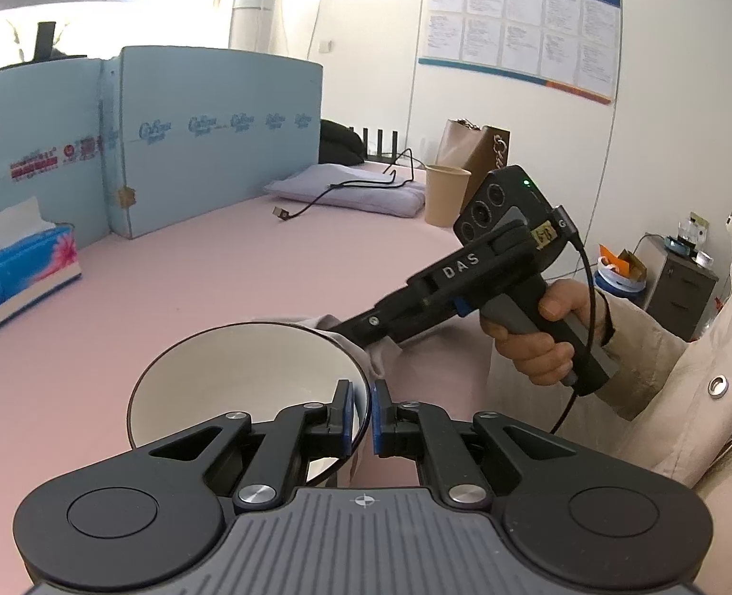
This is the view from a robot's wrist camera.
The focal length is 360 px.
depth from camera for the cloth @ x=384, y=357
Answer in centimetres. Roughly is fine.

21 cm

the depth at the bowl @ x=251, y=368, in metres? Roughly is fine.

0.17 m

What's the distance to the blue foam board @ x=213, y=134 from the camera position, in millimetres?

498 mm

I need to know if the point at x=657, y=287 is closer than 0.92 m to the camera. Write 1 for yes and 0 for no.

0

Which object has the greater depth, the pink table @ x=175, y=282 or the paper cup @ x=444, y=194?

the paper cup

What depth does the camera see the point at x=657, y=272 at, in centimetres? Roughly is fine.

141 cm

